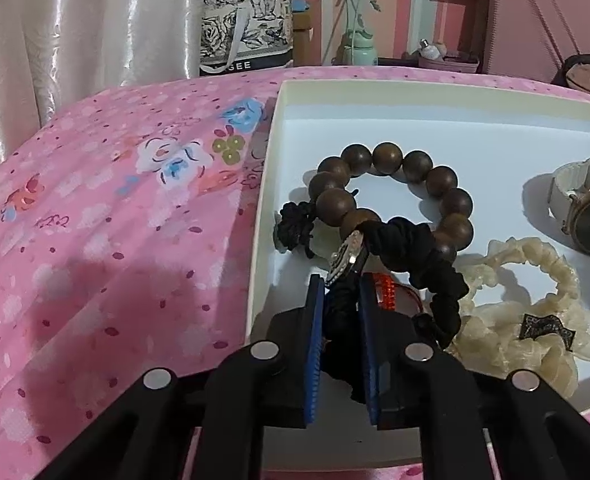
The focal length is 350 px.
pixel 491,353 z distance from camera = 11 centimetres
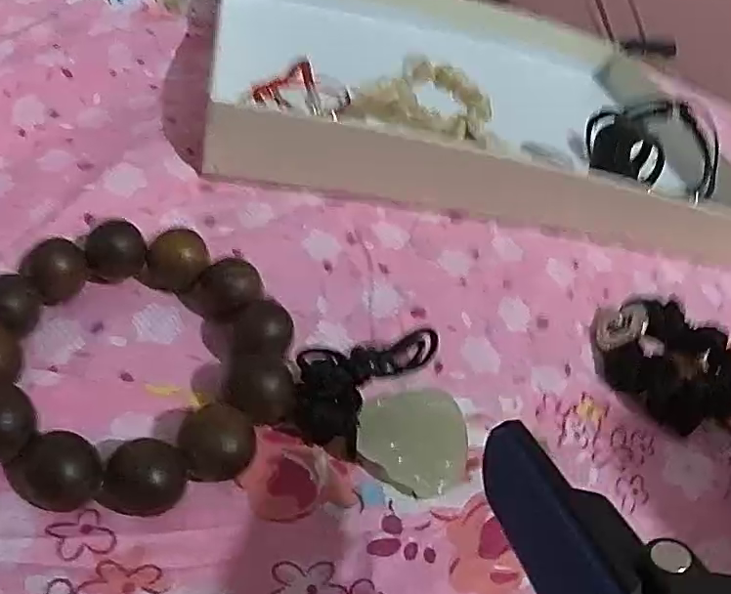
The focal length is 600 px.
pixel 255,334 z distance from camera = 17 centimetres
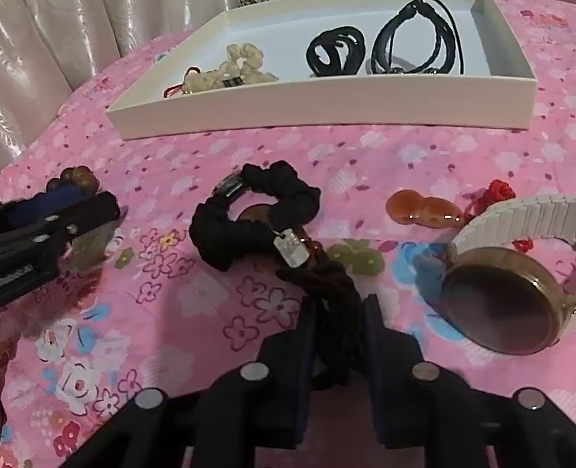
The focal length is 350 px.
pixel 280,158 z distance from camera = 20 centimetres
